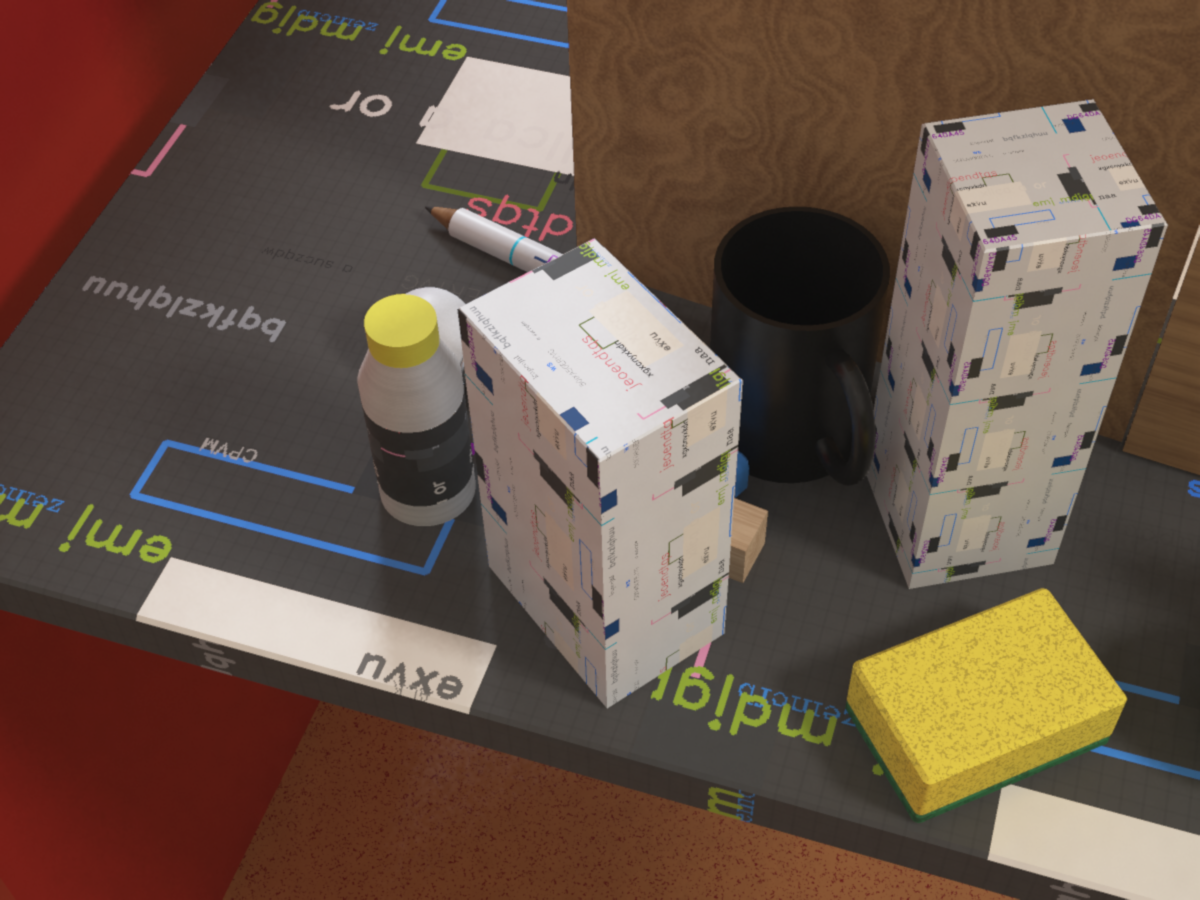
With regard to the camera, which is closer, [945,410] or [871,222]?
[945,410]

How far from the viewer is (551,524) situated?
0.643 metres

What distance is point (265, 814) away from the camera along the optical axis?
1.482 meters

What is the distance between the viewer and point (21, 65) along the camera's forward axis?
87.6cm

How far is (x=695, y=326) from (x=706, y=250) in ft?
0.136

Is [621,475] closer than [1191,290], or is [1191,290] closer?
[621,475]

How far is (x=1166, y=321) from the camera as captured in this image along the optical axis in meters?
0.831

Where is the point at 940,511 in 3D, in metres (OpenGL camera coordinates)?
(0.142, -0.026, -0.690)

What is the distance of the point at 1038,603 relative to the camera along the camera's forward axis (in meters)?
0.685

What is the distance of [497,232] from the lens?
85.8 centimetres

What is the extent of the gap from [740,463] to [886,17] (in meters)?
0.204

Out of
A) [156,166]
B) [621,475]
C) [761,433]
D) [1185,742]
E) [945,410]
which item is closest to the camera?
[621,475]

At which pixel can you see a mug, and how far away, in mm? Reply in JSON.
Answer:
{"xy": [801, 361], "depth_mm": 706}

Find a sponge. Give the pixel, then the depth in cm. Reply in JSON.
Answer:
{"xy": [982, 704], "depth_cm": 65.5}

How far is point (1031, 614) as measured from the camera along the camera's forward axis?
2.235 feet

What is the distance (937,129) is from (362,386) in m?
0.260

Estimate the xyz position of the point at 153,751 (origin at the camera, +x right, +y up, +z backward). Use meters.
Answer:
(-0.331, -0.223, -1.229)

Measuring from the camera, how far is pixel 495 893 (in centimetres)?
143.1

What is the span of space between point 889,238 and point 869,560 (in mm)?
147
